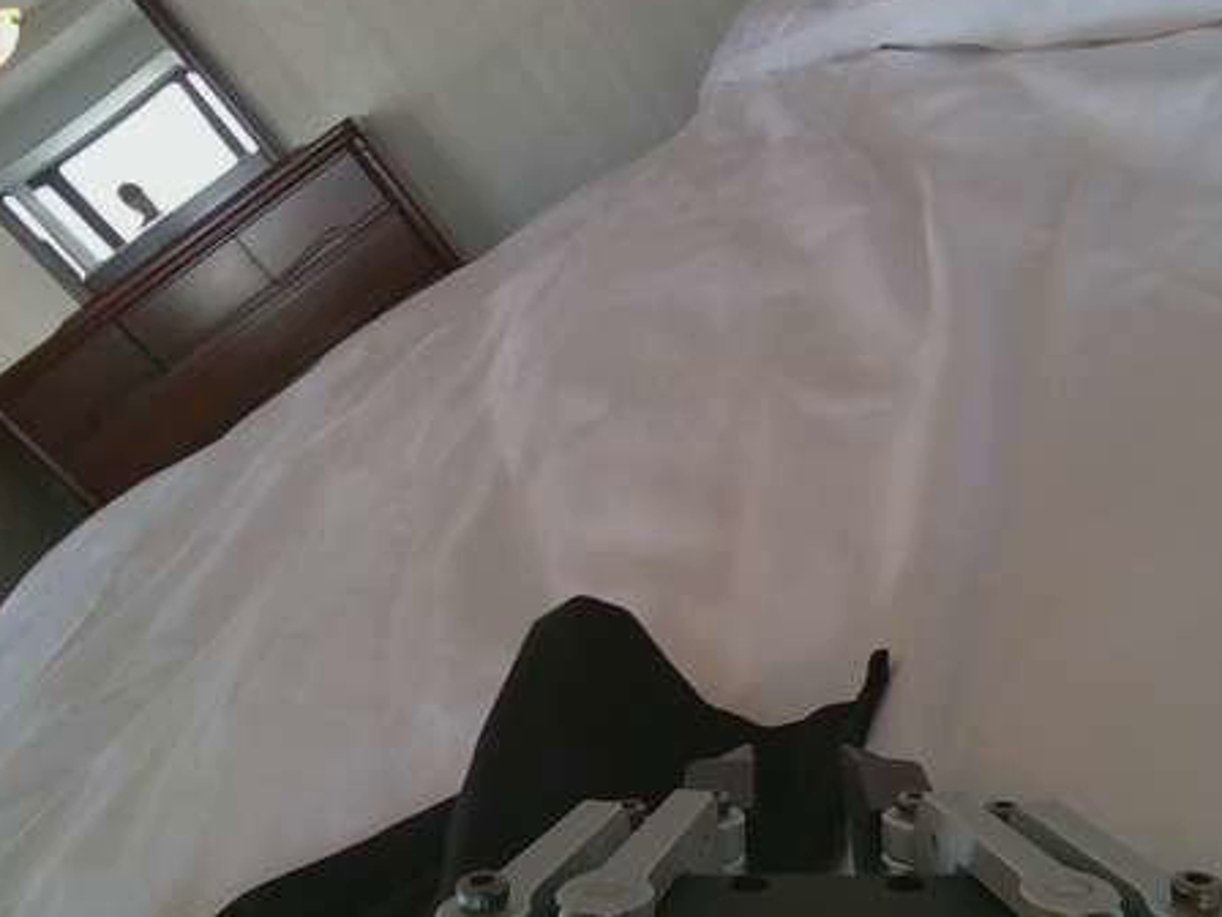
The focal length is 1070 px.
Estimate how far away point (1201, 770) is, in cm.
18.6
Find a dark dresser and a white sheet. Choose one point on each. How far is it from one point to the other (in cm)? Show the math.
Dark dresser: pixel (320, 244), depth: about 265.3 cm
White sheet: pixel (1163, 386), depth: about 29.4 cm
Difference across the image: about 137.1 cm
Depth difference = 265.3 - 29.4 = 235.9 cm
Total distance = sqrt(difference across the image^2 + depth difference^2) = sqrt(137.1^2 + 235.9^2) = 272.8 cm
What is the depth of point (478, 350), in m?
0.795
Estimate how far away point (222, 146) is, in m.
2.901
